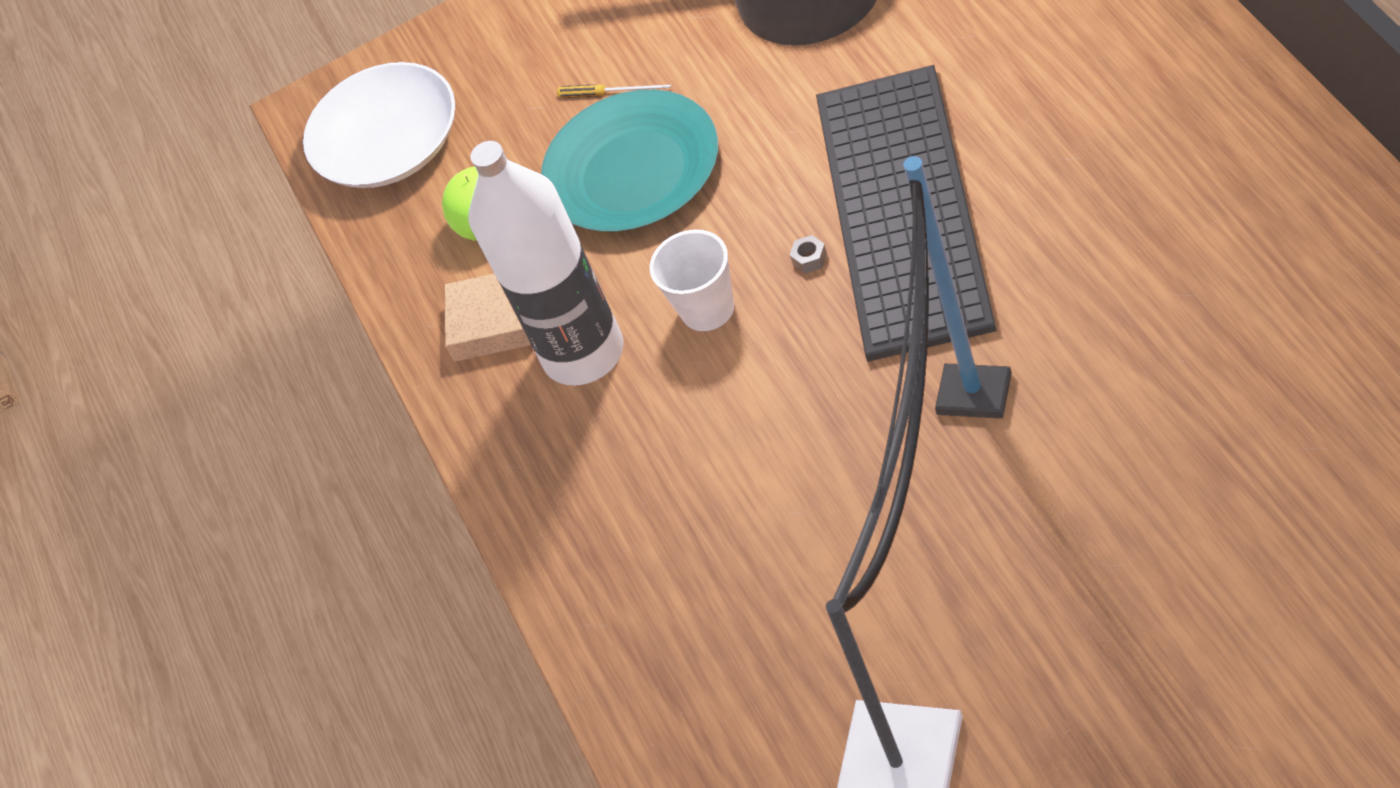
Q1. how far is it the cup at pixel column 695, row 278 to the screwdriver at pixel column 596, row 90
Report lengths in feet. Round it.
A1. 1

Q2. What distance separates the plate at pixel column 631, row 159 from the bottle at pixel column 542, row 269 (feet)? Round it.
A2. 1

